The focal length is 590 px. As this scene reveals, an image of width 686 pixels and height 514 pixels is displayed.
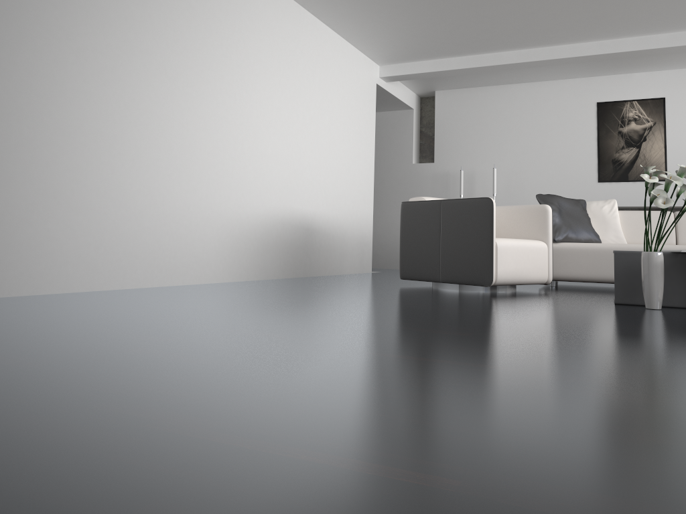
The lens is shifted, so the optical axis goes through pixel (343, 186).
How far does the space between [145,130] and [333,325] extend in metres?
2.10

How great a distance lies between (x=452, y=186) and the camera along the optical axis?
8004mm

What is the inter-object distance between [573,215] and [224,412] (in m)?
4.83

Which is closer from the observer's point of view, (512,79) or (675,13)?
(675,13)

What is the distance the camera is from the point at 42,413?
3.18ft

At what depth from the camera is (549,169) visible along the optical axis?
7488 millimetres

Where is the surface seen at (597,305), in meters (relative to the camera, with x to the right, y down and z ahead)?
(1.44, 0.68, 3.35)

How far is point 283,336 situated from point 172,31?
2.69m

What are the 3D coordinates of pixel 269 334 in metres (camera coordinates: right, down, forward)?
(-0.23, 0.48, 1.88)

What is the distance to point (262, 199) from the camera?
4834 millimetres

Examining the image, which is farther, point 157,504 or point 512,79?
point 512,79

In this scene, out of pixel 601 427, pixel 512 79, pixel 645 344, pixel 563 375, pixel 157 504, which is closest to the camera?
pixel 157 504

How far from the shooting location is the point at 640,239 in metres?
5.29

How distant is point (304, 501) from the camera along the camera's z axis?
664 millimetres

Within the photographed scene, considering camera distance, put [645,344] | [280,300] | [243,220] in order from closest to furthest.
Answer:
1. [645,344]
2. [280,300]
3. [243,220]

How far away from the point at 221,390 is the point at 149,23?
3.08m

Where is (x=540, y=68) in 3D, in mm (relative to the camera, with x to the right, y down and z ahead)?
(2386, -1420, 7110)

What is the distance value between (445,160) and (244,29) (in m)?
4.17

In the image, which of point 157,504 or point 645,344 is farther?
point 645,344

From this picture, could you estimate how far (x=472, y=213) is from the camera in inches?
163

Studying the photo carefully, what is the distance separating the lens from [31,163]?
2951mm

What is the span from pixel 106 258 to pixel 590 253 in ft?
12.3

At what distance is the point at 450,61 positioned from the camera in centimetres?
681
